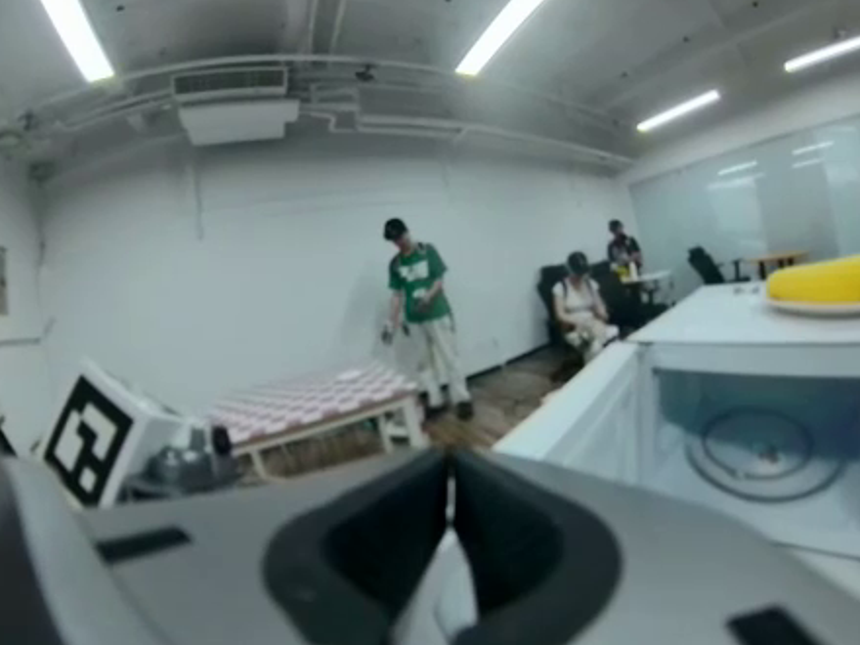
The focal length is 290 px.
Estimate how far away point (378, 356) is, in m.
2.898
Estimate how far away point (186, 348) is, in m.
2.108
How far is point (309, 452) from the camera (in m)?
2.200
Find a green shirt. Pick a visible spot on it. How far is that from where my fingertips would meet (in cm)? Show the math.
Where the fingertips would meet: pixel (430, 441), depth ≈ 10.7 cm
Green shirt: pixel (413, 272), depth ≈ 250.2 cm
Ahead = object depth - fingertip depth = 250.2 - 10.7 = 239.5 cm
Right of the fingertips ≈ -29.5 cm
Down from the fingertips ≈ -31.7 cm
Total distance = √(ahead² + right² + down²) = √(239.5² + (-29.5)² + (-31.7)²) = 243.4 cm
